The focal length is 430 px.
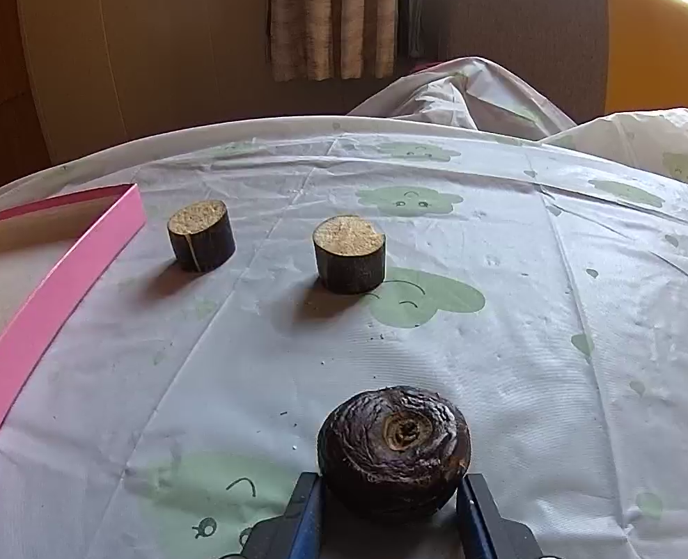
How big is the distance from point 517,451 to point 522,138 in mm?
650

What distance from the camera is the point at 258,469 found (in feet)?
0.411

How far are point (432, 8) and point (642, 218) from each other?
89.9 centimetres

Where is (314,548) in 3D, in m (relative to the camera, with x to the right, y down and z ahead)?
(-0.009, 0.066, 0.092)

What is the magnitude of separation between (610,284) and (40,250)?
0.382 metres

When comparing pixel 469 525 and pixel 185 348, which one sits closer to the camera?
pixel 469 525

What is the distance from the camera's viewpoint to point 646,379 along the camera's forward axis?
0.144 meters

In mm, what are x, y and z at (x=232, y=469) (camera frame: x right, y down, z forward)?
(-38, 60, 126)

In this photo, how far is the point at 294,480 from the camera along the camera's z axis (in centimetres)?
12.1

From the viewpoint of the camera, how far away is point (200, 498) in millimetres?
117

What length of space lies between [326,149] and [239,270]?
0.176m

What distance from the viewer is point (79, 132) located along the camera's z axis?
1354 mm

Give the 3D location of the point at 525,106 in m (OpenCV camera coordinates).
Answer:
(0.289, -0.306, 0.638)

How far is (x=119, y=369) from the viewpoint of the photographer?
168 millimetres

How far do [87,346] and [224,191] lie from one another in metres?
0.161

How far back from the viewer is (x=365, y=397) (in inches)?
4.80

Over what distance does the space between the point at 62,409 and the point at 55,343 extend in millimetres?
52

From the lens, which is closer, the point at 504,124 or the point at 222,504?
the point at 222,504

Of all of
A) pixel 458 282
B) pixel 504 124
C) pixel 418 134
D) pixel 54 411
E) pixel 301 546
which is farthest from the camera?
pixel 504 124

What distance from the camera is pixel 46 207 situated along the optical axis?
282 millimetres

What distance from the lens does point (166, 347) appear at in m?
0.178

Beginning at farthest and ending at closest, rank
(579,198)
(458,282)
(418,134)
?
(418,134), (579,198), (458,282)

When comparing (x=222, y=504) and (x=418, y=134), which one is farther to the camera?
(x=418, y=134)
